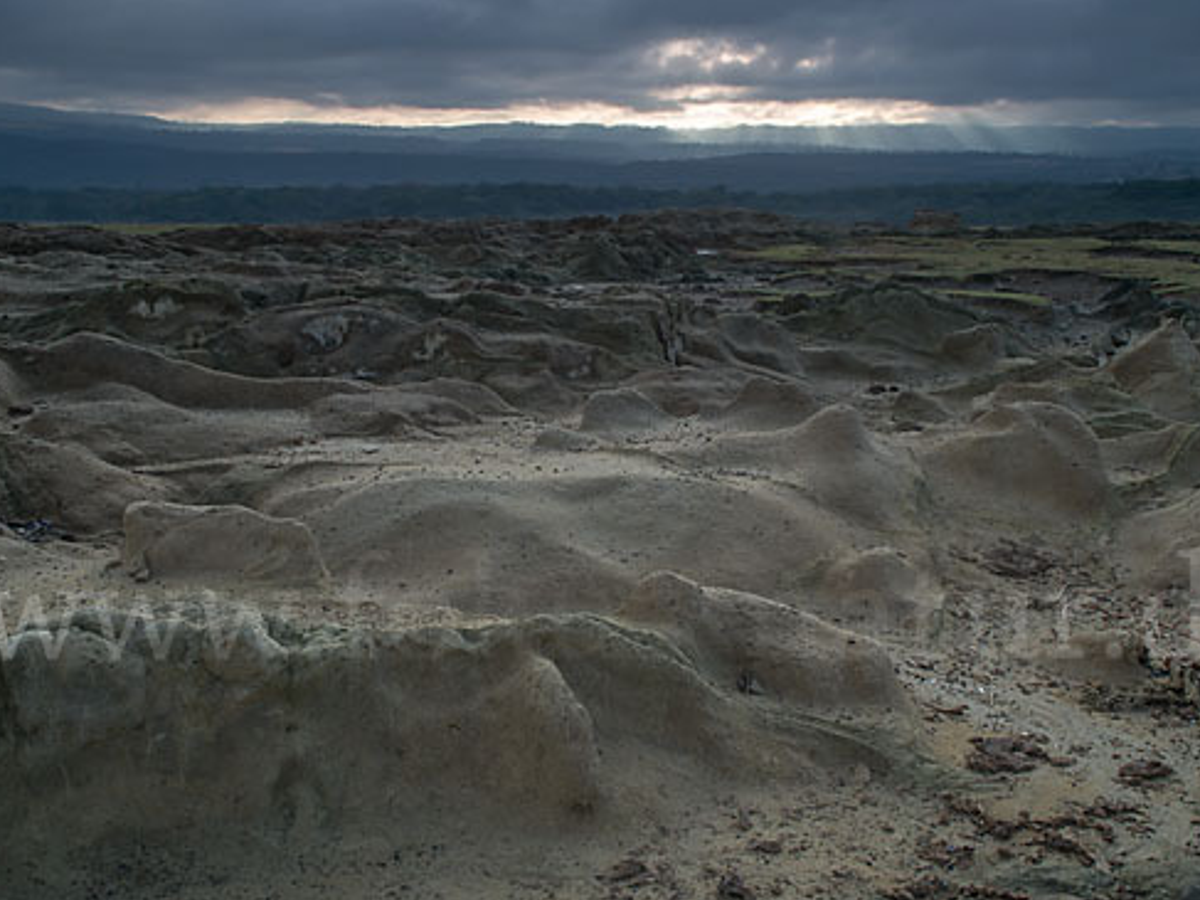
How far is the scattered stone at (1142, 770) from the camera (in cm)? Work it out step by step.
Opposite edges: (1116, 776), (1173, 768)
Real size ≈ 23.0 cm
Apparent size = √((1173 - 1116)² + (776 - 768)²) = 58 px
Focal length ≈ 1070 px
Distance = focal length · real size / apparent size = 1070 · 23.0 / 58 = 424.3 cm
